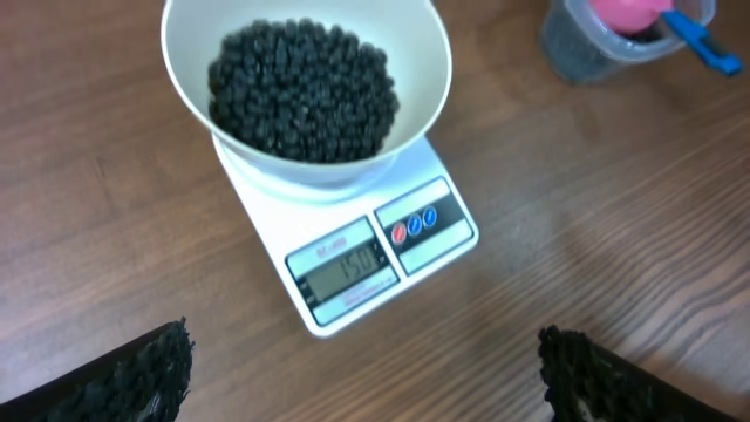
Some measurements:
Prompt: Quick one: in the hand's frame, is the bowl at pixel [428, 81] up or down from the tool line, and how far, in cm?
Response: In the gripper frame, the vertical correction needed to align with the bowl at pixel [428, 81] is 3.8 centimeters up.

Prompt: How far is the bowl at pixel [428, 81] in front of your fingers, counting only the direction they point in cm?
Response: Moving straight along its axis, the tool tip reaches the level of the bowl at pixel [428, 81] after 19.7 centimeters.

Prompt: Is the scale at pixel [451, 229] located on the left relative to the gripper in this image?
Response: nope

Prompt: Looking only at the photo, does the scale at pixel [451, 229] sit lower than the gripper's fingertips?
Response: Nope.

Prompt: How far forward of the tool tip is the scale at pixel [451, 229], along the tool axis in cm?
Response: In the gripper's forward direction, the gap from the tips to the scale at pixel [451, 229] measures 19.1 centimeters.

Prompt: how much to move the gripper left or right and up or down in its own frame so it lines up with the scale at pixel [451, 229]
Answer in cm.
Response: The in-plane displacement from the gripper axis to the scale at pixel [451, 229] amounts to 5.9 centimeters to the right and 7.1 centimeters down.

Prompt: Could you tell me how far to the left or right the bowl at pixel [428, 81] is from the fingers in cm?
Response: Centering the tool tip on the bowl at pixel [428, 81] calls for a sideways translation of 3.5 centimeters to the right.

